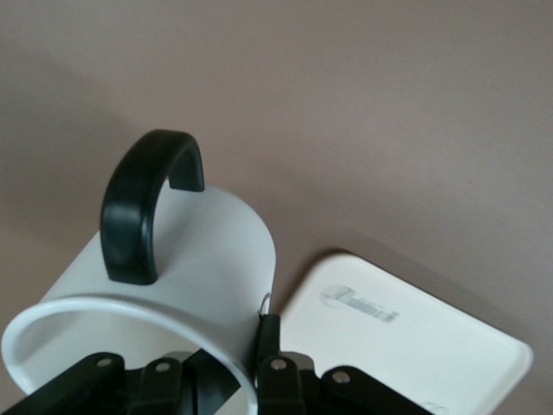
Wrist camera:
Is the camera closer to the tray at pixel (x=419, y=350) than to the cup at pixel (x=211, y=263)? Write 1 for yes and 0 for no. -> 0
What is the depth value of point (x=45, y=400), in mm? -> 95mm
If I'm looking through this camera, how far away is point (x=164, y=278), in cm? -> 12.3cm
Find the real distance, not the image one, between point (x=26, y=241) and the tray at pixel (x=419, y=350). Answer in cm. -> 40.7cm
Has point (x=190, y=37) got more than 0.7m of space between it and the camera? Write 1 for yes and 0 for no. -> 0
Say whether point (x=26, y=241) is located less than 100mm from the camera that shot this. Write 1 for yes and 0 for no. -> 0
